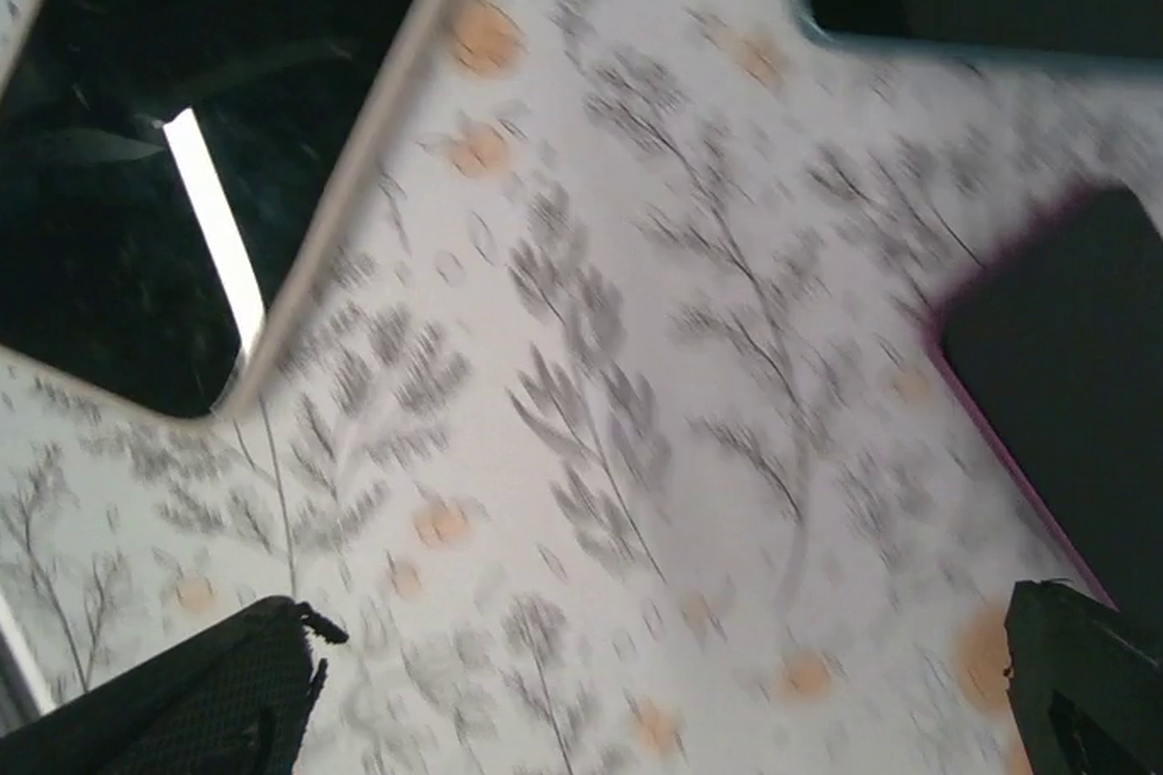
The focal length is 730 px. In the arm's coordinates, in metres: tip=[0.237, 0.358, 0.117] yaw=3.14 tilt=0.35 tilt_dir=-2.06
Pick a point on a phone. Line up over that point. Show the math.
Phone: at (166, 156)
Going straight down, the gripper lands at: (606, 450)
Offset right in the image ~ -0.100 m
Offset up in the image ~ 0.076 m
Image right, in the arm's axes = (cos(yaw), sin(yaw)) = (cos(3.14), sin(3.14)) = (-1.000, 0.002)
Image up, in the arm's axes = (-sin(yaw), cos(yaw)) = (-0.002, -1.000)
Move = offset right * image right + offset up * image up = -0.100 * (-1.000, 0.002) + 0.076 * (-0.002, -1.000) = (0.100, -0.076) m
Target = tip + move = (0.237, 0.358) + (0.100, -0.076) = (0.337, 0.282) m
Distance to move = sqrt(0.100**2 + (-0.076)**2) = 0.126 m
Lined up to begin with (within 0.02 m)? 0.126 >= 0.02, so no
